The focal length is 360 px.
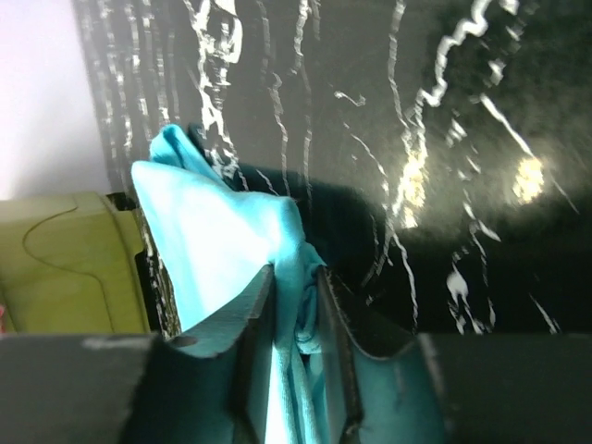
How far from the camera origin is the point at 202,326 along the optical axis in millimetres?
85

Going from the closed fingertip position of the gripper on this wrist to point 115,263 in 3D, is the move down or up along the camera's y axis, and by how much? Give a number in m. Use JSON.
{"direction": "down", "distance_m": 0.030}

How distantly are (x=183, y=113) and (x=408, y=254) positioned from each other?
0.20 meters

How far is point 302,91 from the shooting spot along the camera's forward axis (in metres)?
0.14

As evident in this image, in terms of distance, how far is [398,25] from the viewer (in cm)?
9.9

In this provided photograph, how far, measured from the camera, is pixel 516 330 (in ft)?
0.30

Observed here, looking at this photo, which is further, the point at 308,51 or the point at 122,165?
the point at 122,165

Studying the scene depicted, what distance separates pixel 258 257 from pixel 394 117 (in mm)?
83

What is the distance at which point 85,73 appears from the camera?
0.60 m

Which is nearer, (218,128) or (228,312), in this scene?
(228,312)

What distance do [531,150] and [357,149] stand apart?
54 millimetres

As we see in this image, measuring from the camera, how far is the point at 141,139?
37.4 cm

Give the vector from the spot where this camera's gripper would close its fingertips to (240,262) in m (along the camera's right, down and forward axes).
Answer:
(-0.027, -0.002, 0.024)

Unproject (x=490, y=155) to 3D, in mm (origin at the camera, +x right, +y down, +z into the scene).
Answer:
(46, -17, 86)

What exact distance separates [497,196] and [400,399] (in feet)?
0.20

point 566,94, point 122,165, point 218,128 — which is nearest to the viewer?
point 566,94

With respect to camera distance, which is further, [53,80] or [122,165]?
[53,80]

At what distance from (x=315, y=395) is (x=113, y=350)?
0.13 meters

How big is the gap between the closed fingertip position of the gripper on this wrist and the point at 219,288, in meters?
0.07

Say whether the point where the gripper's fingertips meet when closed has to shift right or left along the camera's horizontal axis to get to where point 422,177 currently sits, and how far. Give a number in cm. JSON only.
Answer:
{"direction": "right", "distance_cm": 3.7}

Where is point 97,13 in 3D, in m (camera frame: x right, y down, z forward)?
(-0.235, -0.247, 0.416)

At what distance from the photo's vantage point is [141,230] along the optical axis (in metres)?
0.49

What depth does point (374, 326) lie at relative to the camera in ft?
0.27

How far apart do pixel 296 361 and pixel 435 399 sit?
112 mm

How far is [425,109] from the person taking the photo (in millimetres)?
97

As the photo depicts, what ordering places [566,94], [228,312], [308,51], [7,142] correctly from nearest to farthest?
1. [566,94]
2. [228,312]
3. [308,51]
4. [7,142]

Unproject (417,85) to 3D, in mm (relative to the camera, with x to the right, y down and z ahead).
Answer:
(32, -38, 98)
